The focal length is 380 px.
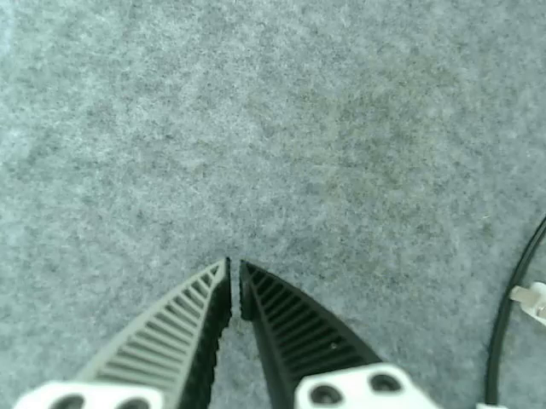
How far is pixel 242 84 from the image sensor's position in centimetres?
15.8

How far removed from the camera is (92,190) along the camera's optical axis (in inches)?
5.55

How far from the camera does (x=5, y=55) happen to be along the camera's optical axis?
5.54 inches

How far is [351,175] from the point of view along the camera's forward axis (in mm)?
163

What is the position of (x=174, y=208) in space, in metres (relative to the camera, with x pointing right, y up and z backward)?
(-0.037, -0.001, -0.146)

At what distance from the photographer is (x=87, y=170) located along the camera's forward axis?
0.141 metres

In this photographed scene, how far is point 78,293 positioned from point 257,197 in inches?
2.88

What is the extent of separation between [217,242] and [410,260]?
0.269 ft

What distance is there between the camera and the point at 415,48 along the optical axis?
177 millimetres

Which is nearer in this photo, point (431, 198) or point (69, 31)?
point (69, 31)

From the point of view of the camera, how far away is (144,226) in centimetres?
14.3

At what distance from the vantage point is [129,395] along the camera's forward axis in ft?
0.232

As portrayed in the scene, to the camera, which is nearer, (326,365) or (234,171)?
(326,365)

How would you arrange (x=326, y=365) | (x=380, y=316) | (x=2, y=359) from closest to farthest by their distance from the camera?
(x=326, y=365), (x=2, y=359), (x=380, y=316)

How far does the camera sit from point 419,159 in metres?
0.170

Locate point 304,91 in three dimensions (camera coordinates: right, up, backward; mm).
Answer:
(14, 48, -163)

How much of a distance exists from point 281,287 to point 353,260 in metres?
0.053

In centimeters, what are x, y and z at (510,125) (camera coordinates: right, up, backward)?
(11.3, 3.8, -18.2)

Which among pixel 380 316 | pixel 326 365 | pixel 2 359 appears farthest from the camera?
pixel 380 316

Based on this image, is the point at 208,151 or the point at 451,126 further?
the point at 451,126

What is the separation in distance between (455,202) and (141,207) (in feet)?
0.438

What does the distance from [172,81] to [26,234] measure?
77 mm
